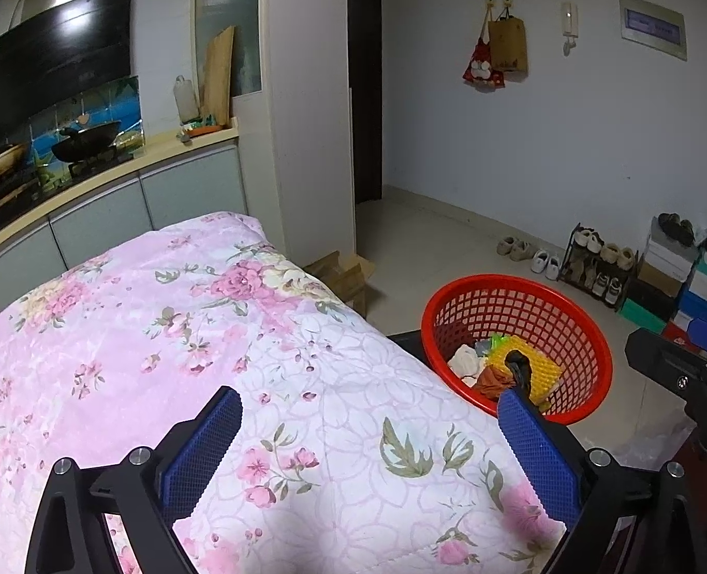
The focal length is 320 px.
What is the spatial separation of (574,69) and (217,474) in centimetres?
199.4

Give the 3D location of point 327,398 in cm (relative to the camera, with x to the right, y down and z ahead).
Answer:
(-1.8, 7.5, 20.7)

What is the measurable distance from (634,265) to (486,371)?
1.550m

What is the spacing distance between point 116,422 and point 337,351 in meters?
0.197

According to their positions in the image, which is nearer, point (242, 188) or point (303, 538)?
point (303, 538)

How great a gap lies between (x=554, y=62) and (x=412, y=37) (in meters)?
0.976

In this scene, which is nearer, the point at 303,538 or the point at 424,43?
the point at 303,538

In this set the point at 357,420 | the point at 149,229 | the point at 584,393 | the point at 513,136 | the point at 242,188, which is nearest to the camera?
the point at 357,420

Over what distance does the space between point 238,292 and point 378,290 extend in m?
1.194

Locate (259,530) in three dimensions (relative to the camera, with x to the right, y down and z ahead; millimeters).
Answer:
(-54, 132, 132)

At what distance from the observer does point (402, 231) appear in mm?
1987

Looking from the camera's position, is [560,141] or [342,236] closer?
[342,236]

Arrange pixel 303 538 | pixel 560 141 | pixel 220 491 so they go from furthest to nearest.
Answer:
1. pixel 560 141
2. pixel 220 491
3. pixel 303 538

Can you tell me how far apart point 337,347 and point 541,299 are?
0.258m

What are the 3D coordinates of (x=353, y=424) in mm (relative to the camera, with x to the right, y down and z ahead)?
(0, 87, 189)

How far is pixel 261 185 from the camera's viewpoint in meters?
1.036

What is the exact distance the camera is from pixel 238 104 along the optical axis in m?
0.940

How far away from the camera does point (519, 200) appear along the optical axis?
5.673 feet

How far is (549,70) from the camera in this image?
3.882ft

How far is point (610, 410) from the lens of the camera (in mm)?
820

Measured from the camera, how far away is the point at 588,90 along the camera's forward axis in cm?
108.1

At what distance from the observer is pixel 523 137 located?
1.521 m

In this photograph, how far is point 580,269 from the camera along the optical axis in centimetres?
137.3
